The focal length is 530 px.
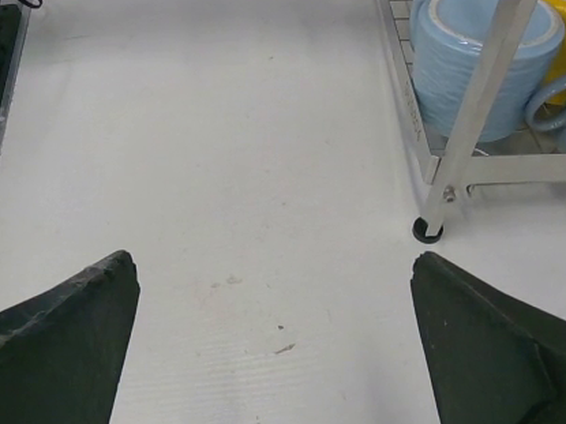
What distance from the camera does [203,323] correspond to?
38.8 cm

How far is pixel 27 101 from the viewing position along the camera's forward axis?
53.8 cm

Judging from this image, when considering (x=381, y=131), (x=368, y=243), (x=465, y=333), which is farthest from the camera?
(x=381, y=131)

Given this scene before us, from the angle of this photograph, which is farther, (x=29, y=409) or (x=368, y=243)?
(x=368, y=243)

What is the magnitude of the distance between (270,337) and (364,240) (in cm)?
11.0

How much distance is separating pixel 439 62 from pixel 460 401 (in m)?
0.310

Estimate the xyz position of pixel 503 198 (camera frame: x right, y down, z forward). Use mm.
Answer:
(186, -11, 447)

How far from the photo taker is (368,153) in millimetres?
482

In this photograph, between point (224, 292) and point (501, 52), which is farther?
point (224, 292)

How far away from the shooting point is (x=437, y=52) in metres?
0.374

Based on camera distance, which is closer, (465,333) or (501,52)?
(465,333)

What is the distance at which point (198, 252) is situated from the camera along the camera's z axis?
1.391ft

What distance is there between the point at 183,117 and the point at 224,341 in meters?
0.235

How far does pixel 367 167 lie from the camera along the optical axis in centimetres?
47.2

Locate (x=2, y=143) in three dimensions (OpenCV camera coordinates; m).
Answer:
(-0.269, -0.065, 0.503)

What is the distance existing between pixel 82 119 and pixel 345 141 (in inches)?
10.19

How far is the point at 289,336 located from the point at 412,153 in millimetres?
207

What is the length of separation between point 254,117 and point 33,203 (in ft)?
0.702

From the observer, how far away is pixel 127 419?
1.147 feet

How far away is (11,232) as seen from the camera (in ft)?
1.449

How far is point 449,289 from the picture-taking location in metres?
0.121

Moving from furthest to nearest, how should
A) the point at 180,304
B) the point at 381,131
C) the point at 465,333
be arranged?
the point at 381,131 → the point at 180,304 → the point at 465,333

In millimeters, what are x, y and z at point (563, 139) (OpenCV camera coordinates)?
(214, -55, 401)
